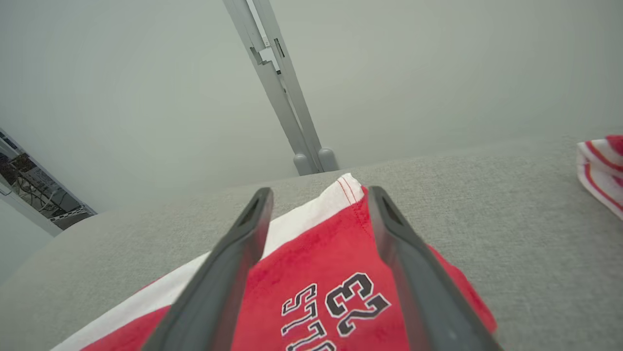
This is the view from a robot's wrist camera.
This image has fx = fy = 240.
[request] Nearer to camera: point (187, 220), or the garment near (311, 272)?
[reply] the garment near (311, 272)
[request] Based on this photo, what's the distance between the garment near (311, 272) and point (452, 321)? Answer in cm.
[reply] 12.7cm
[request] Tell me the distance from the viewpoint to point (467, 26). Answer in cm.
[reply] 39.9cm
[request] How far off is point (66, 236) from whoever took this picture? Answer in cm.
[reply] 41.7cm
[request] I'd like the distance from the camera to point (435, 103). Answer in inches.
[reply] 19.2in
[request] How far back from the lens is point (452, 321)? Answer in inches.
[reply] 2.1in
